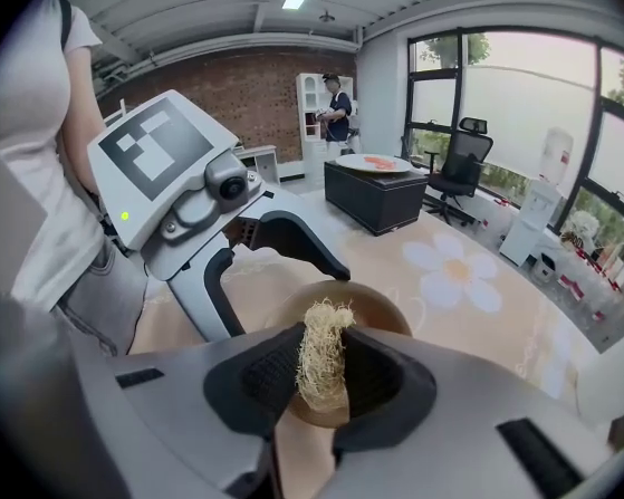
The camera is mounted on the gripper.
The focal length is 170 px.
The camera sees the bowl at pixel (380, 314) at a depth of 13.7 centimeters.
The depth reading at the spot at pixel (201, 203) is 9.7 centimeters.
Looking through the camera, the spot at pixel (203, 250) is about 10.6 centimeters away.
